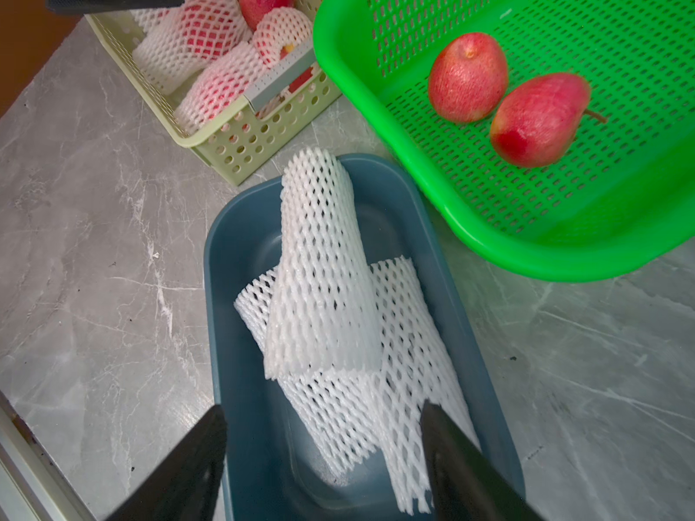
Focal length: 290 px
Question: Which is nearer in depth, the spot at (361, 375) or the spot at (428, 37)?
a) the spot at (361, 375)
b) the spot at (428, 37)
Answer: a)

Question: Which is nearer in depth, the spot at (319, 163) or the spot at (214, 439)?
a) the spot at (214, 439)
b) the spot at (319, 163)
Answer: a)

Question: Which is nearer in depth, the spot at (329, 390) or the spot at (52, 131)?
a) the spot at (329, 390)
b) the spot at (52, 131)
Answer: a)

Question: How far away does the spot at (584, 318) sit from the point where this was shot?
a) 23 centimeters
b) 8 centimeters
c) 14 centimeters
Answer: a)

